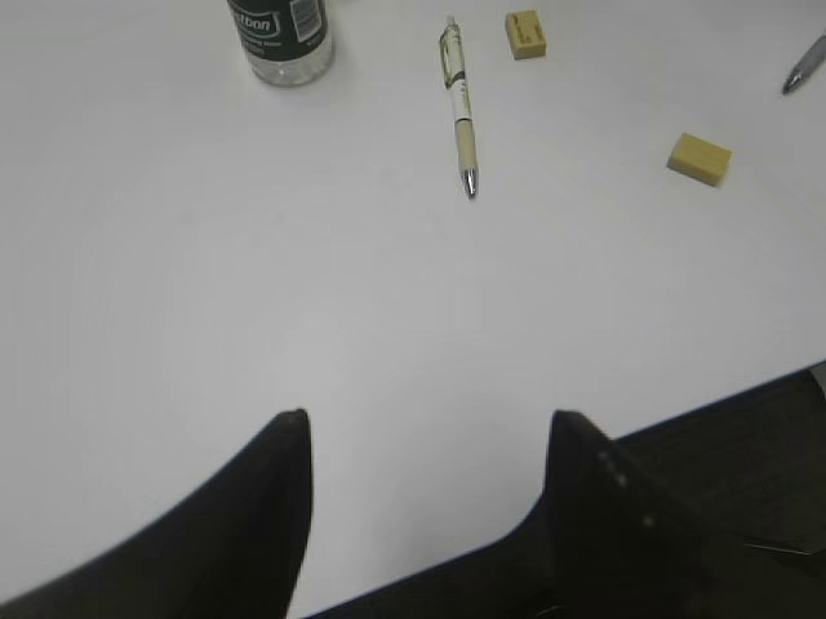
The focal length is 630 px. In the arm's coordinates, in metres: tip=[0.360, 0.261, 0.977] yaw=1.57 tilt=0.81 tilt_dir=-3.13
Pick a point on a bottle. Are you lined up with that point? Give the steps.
Bottle: pixel (285, 32)
Spot straight below the gripper: (422, 533)
Gap right in the image ≈ -0.083 m
Gap up in the image ≈ 0.280 m
Image right, in the arm's axes = (cos(yaw), sin(yaw)) = (cos(1.57), sin(1.57)) = (0.001, 1.000)
Image up, in the arm's axes = (-sin(yaw), cos(yaw)) = (-1.000, 0.001)
Move = gap right * image right + gap up * image up = -0.083 * (0.001, 1.000) + 0.280 * (-1.000, 0.001) = (-0.280, -0.083) m
Target = tip + move = (0.360, 0.261) + (-0.280, -0.083) = (0.080, 0.178) m
Length of the move = sqrt((-0.280)^2 + (-0.083)^2) = 0.292 m
Lined up (within 0.02 m)? 0.292 >= 0.02, so no
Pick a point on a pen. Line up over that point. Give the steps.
Pen: pixel (452, 39)
Spot straight below the gripper: (422, 533)
Gap right in the image ≈ 0.020 m
Gap up in the image ≈ 0.314 m
Image right, in the arm's axes = (cos(yaw), sin(yaw)) = (cos(1.57), sin(1.57)) = (0.001, 1.000)
Image up, in the arm's axes = (-sin(yaw), cos(yaw)) = (-1.000, 0.001)
Move = gap right * image right + gap up * image up = 0.020 * (0.001, 1.000) + 0.314 * (-1.000, 0.001) = (-0.314, 0.020) m
Target = tip + move = (0.360, 0.261) + (-0.314, 0.020) = (0.046, 0.281) m
Length of the move = sqrt((-0.314)^2 + 0.020^2) = 0.315 m
Lined up before the move (within 0.02 m)? 0.315 >= 0.02, so no
